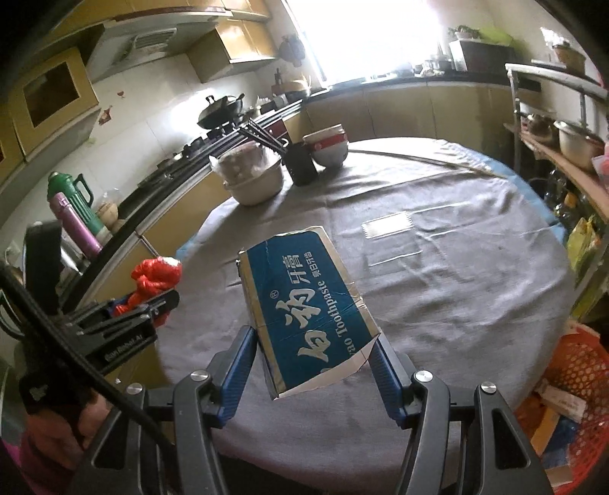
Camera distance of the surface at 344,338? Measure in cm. About 10.2 centimetres.
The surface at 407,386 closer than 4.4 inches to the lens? Yes.
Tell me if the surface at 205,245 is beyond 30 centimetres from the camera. Yes.
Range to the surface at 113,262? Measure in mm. About 477 millimetres.
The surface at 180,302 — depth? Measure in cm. About 42.2 centimetres.
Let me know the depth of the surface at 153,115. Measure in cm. About 93.1 centimetres.
